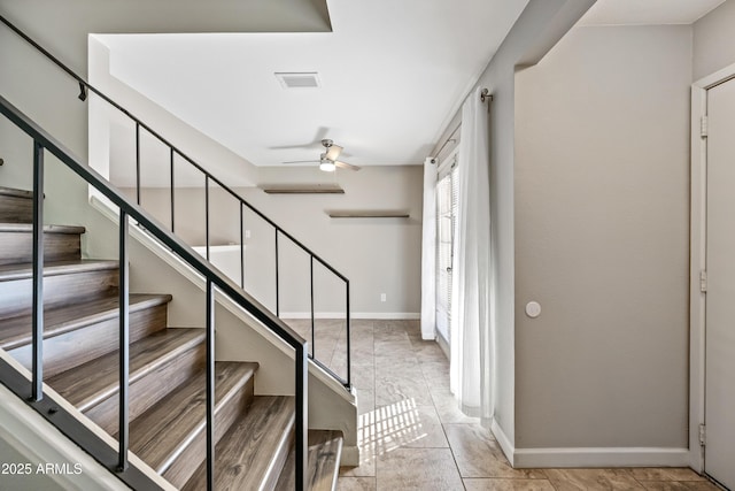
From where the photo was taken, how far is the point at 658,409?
2.04 m

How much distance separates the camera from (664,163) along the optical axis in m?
2.02

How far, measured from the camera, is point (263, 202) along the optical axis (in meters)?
5.80

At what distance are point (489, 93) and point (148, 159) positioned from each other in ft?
14.1

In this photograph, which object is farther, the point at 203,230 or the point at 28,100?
the point at 203,230

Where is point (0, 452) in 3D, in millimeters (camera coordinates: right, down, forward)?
(-949, 535, 934)

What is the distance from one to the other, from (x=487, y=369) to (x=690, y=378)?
1083mm

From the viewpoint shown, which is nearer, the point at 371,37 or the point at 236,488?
the point at 236,488

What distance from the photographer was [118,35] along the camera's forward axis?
2.18 m

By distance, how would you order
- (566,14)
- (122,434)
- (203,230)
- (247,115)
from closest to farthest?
(122,434)
(566,14)
(247,115)
(203,230)

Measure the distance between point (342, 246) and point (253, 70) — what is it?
11.4 feet

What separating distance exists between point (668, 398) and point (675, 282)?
66 cm

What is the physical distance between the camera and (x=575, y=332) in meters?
2.06

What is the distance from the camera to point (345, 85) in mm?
2822

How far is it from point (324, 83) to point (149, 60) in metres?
1.19

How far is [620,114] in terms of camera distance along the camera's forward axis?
203 centimetres

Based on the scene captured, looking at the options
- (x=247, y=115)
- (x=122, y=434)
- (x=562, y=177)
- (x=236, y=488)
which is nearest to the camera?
(x=122, y=434)

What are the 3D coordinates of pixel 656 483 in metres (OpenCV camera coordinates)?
(1.52, 1.25, 1.90)

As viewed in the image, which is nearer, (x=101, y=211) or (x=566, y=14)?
(x=566, y=14)

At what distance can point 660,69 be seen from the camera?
2.02 meters

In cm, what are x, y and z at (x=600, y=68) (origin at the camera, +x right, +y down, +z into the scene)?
(131, -100, 203)

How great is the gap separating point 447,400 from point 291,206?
12.8 ft

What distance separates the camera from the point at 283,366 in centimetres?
209
